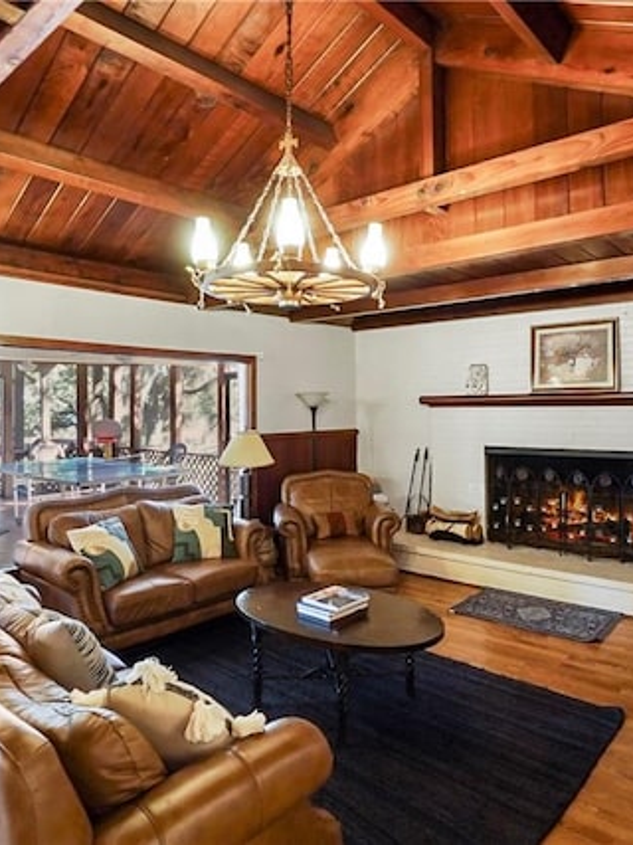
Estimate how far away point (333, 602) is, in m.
3.129
